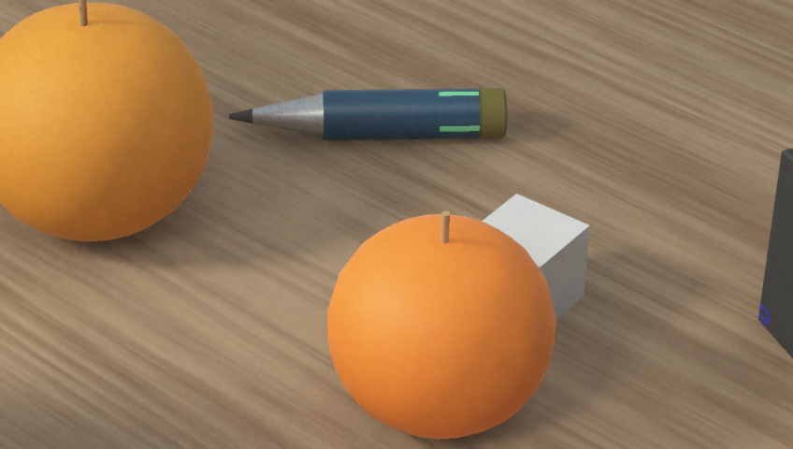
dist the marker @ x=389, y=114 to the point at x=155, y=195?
4.3 inches
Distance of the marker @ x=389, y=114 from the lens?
33.1 inches
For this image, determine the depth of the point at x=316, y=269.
31.0 inches
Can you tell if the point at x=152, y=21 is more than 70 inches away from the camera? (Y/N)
N
